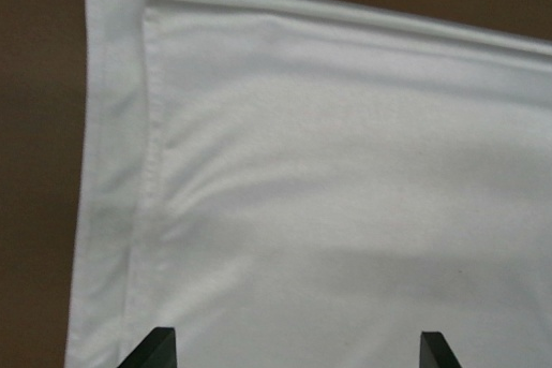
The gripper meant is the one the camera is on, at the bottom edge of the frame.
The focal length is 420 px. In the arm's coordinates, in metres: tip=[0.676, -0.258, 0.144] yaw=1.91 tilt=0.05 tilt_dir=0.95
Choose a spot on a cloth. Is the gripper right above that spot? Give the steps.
Cloth: pixel (323, 182)
Spot straight below the gripper: (305, 253)
Offset right in the image ≈ 0.013 m
Offset up in the image ≈ 0.052 m
Image right, in the arm's axes = (cos(yaw), sin(yaw)) = (cos(1.91), sin(1.91)) = (-0.333, 0.943)
Image up, in the arm's axes = (-sin(yaw), cos(yaw)) = (-0.943, -0.333)
Move = offset right * image right + offset up * image up = 0.013 * (-0.333, 0.943) + 0.052 * (-0.943, -0.333) = (-0.053, -0.005) m
Goal = tip + move = (0.676, -0.258) + (-0.053, -0.005) = (0.623, -0.263) m
Length of the move = sqrt((-0.053)^2 + (-0.005)^2) = 0.053 m
Lined up (within 0.02 m)? 0.053 >= 0.02, so no
